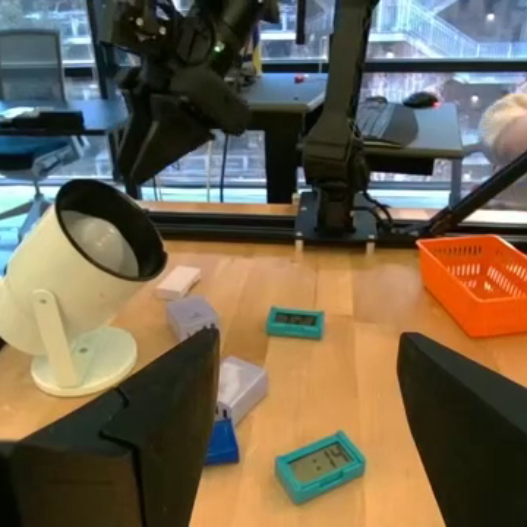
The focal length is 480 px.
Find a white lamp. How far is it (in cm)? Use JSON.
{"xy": [88, 256], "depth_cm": 37.2}
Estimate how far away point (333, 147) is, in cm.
65.4
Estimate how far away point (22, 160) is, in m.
2.455
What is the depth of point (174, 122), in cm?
39.8
